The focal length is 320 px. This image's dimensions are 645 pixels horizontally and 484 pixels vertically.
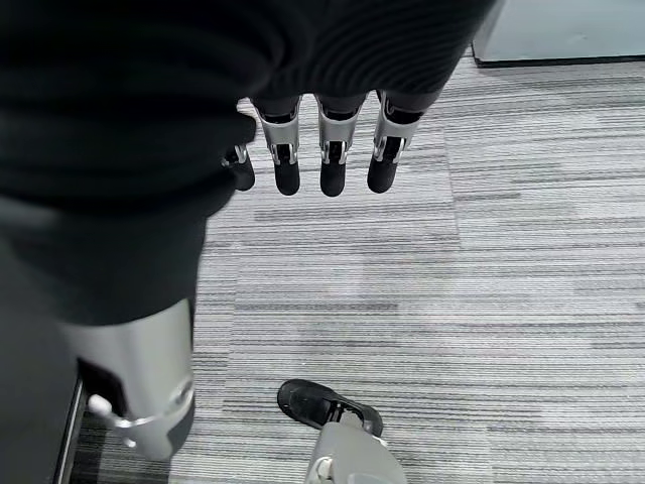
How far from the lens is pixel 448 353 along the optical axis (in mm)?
566

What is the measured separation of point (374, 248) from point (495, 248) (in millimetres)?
229

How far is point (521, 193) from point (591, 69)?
37.9 cm

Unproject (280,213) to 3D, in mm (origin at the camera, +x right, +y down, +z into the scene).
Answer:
(-56, -99, 701)

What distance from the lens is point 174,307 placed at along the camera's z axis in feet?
0.240

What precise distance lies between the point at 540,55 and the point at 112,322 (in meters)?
0.989

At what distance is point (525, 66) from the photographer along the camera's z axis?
743 mm

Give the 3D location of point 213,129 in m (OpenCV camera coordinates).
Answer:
(-0.017, -0.024, 0.059)

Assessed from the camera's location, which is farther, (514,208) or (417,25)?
(514,208)

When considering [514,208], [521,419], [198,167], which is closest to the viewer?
[198,167]

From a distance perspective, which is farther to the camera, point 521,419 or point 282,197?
point 282,197

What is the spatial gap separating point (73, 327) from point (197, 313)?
62.6 centimetres

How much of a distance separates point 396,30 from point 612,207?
794 mm

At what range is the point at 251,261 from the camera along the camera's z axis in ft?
2.207

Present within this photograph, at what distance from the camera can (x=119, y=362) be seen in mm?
69

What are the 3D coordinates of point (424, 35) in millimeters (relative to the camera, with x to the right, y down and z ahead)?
(26, -49, 70)

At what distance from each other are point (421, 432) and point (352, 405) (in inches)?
5.07

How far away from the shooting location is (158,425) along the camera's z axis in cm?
9.7

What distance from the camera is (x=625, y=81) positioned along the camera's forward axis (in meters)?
0.695

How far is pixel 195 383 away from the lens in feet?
1.992

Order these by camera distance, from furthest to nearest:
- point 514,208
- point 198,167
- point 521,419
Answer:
1. point 514,208
2. point 521,419
3. point 198,167

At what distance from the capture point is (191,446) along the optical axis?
1.878 feet

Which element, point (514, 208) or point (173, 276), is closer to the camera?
point (173, 276)
